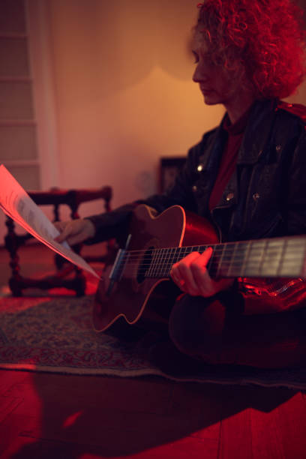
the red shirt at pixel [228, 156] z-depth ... 1.390 metres
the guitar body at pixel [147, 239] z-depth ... 1.318 metres
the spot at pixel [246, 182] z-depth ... 1.239 metres
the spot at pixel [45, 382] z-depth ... 1.221 metres
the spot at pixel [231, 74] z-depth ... 1.287 metres
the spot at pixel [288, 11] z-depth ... 1.308 metres
